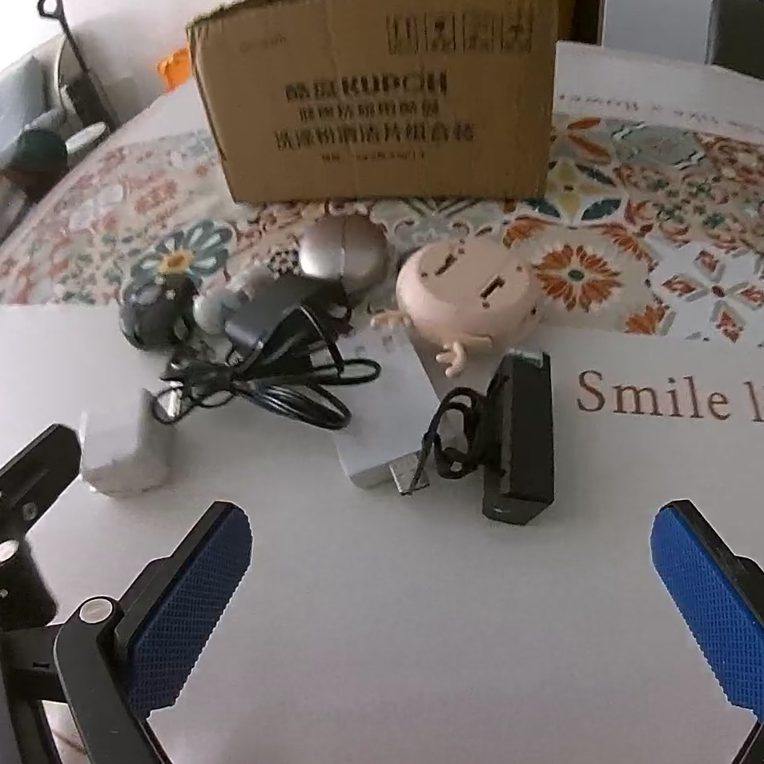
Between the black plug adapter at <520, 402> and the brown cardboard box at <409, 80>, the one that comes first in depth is the black plug adapter.
